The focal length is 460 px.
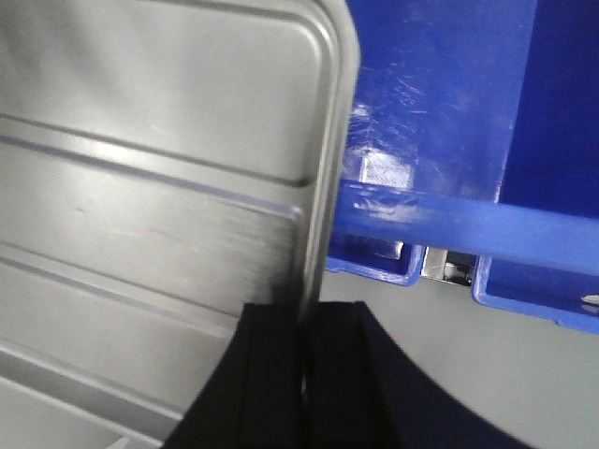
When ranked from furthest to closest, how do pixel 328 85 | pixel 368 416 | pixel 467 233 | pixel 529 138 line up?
pixel 529 138
pixel 467 233
pixel 328 85
pixel 368 416

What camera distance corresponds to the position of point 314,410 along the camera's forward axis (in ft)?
0.247

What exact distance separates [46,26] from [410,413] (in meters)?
0.139

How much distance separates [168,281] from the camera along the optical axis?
0.440 ft

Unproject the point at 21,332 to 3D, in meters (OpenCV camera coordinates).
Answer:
(-0.092, 0.041, 0.155)

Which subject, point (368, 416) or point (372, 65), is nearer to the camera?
point (368, 416)

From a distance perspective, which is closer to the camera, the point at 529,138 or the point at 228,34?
the point at 228,34

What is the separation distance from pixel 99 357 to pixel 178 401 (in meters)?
0.029

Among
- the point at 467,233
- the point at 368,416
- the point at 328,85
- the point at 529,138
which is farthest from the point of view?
the point at 529,138

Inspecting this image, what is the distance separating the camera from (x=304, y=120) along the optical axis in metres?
0.119

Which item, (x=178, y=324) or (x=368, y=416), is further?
(x=178, y=324)

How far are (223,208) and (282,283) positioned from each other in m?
0.026

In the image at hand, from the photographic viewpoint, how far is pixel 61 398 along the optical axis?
0.485 ft

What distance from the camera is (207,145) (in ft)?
0.416

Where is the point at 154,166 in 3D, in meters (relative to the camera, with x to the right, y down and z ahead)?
(-0.041, -0.012, 0.131)

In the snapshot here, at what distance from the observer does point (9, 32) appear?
5.43 inches

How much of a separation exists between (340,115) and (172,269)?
0.214ft

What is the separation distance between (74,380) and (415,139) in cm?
26.1

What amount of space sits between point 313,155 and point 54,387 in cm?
11.3

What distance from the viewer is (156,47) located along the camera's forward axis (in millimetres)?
128

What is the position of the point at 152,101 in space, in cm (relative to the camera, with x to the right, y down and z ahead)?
(-4.1, -3.0, 13.0)

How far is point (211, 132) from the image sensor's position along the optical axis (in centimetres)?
12.6

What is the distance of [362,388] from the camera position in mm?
82
